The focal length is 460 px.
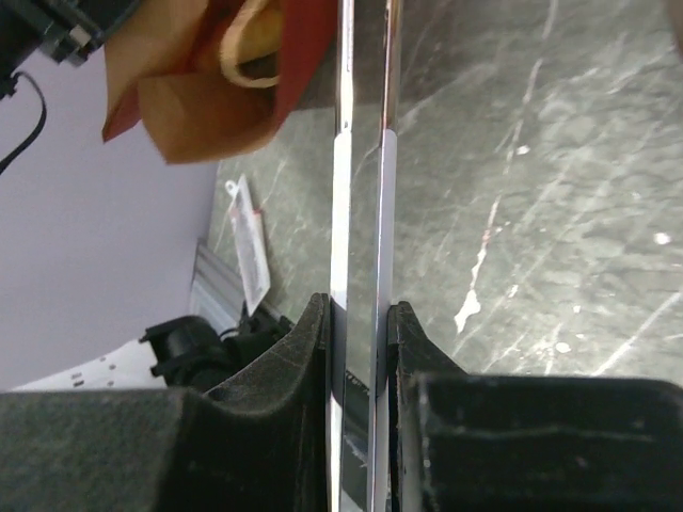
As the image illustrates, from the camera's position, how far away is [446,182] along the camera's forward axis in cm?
37.9

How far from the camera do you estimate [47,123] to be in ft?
2.021

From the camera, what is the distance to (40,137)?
616 mm

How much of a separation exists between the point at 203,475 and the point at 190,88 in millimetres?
405

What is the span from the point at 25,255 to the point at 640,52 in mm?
724

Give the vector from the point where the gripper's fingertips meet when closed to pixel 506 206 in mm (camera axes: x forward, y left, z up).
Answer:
(185, -113, 55)

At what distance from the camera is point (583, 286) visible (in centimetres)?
28.9

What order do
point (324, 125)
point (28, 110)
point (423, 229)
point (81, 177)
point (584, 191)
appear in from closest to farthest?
point (584, 191) → point (423, 229) → point (324, 125) → point (28, 110) → point (81, 177)

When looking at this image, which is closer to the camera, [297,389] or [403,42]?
[297,389]

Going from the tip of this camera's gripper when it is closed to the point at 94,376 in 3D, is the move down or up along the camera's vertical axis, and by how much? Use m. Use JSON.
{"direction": "down", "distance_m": 0.093}

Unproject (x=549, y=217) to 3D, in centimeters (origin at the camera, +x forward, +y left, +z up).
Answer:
(30.8, -14.4, 2.7)

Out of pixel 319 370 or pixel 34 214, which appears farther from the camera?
pixel 34 214

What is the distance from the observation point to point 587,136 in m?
0.285

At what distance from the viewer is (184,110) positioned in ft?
1.278

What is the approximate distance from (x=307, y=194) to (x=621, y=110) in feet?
1.134

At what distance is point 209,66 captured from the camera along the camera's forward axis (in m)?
0.423

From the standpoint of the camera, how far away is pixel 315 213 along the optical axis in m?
0.529

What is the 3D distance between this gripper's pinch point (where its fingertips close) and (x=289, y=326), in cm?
42.9

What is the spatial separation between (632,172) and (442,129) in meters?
0.160

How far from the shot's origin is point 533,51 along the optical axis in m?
0.315

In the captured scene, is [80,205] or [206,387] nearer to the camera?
[206,387]

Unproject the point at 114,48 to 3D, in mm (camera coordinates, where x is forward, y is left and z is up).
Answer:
(333, 155, 143)

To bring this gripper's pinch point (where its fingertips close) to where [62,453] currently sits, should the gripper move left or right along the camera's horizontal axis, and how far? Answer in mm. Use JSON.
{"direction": "left", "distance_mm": 29}

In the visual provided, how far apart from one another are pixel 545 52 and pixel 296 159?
0.321m

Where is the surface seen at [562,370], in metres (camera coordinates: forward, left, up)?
(0.300, -0.150, -0.078)

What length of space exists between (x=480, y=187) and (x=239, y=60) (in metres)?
0.244

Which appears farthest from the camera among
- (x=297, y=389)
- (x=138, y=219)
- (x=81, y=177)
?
(x=138, y=219)
